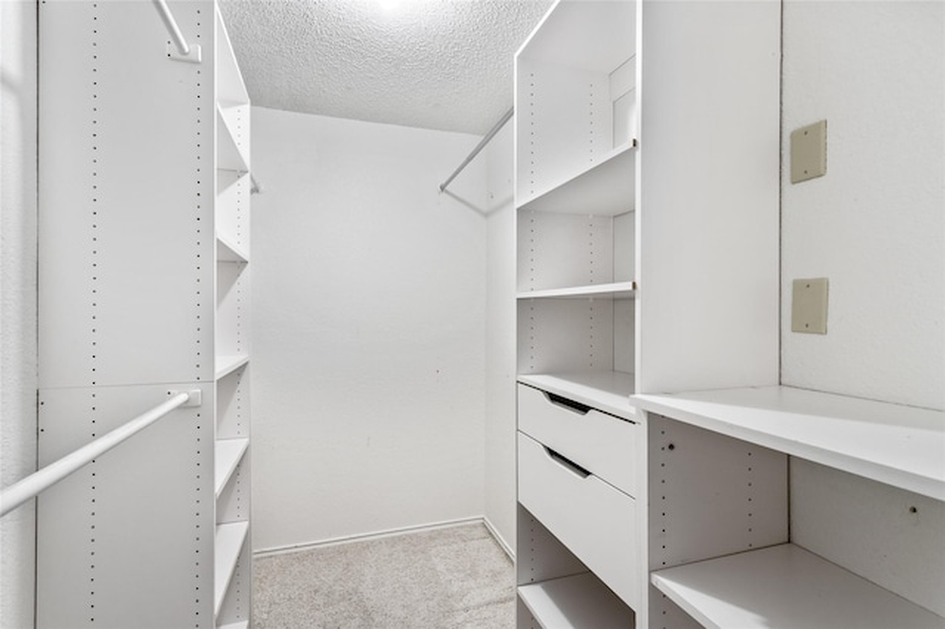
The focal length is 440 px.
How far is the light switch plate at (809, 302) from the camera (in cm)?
96.1
